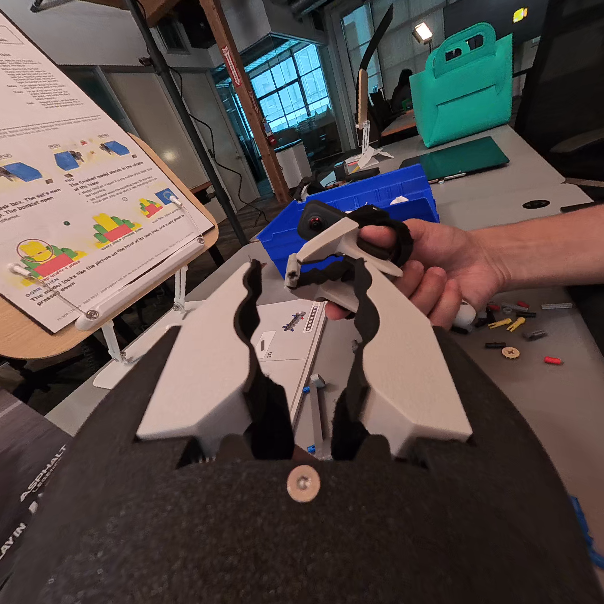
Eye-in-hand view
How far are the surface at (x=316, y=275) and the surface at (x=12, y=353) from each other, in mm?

325 mm

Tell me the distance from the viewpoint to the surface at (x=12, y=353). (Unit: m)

0.286 m

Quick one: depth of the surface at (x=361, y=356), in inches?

3.2 in

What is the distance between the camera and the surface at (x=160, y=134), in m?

4.174 m

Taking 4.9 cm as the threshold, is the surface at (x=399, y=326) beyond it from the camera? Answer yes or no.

Yes

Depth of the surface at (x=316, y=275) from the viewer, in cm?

20.1 cm

